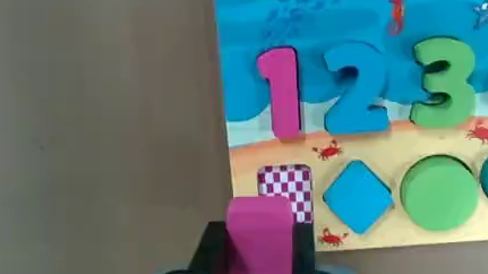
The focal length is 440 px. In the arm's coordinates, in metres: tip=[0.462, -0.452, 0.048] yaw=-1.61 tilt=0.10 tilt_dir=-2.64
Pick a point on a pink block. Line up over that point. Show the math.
Pink block: pixel (258, 222)
Going straight down, the gripper lands at: (261, 246)
Error right in the image ≈ -0.001 m
Error up in the image ≈ 0.013 m
Image right, in the arm's axes = (cos(yaw), sin(yaw)) = (cos(-1.61), sin(-1.61)) = (-0.039, -0.999)
Image up, in the arm's axes = (-sin(yaw), cos(yaw)) = (0.999, -0.039)
Move = error right * image right + error up * image up = -0.001 * (-0.039, -0.999) + 0.013 * (0.999, -0.039) = (0.013, 0.000) m
Target = tip + move = (0.462, -0.452) + (0.013, 0.000) = (0.475, -0.452) m
Distance to move = sqrt(0.013^2 + 0.000^2) = 0.013 m
Lined up before moving (within 0.02 m)? 0.013 < 0.02, so yes
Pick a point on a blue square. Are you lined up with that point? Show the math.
Blue square: pixel (357, 196)
Going straight down, the gripper lands at: (261, 246)
Error right in the image ≈ 0.042 m
Error up in the image ≈ -0.001 m
Image right, in the arm's axes = (cos(yaw), sin(yaw)) = (cos(-1.61), sin(-1.61)) = (-0.039, -0.999)
Image up, in the arm's axes = (-sin(yaw), cos(yaw)) = (0.999, -0.039)
Move = error right * image right + error up * image up = 0.042 * (-0.039, -0.999) + (-0.001) * (0.999, -0.039) = (-0.003, -0.042) m
Target = tip + move = (0.462, -0.452) + (-0.003, -0.042) = (0.459, -0.494) m
Distance to move = sqrt((-0.003)^2 + (-0.042)^2) = 0.042 m
Lined up (within 0.02 m)? 0.042 >= 0.02, so no
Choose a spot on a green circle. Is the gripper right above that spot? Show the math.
Green circle: pixel (439, 190)
Going straight down, the gripper lands at: (261, 246)
Error right in the image ≈ 0.080 m
Error up in the image ≈ 0.001 m
Image right, in the arm's axes = (cos(yaw), sin(yaw)) = (cos(-1.61), sin(-1.61)) = (-0.039, -0.999)
Image up, in the arm's axes = (-sin(yaw), cos(yaw)) = (0.999, -0.039)
Move = error right * image right + error up * image up = 0.080 * (-0.039, -0.999) + 0.001 * (0.999, -0.039) = (-0.002, -0.080) m
Target = tip + move = (0.462, -0.452) + (-0.002, -0.080) = (0.460, -0.532) m
Distance to move = sqrt((-0.002)^2 + (-0.080)^2) = 0.080 m
Lined up (within 0.02 m)? 0.080 >= 0.02, so no
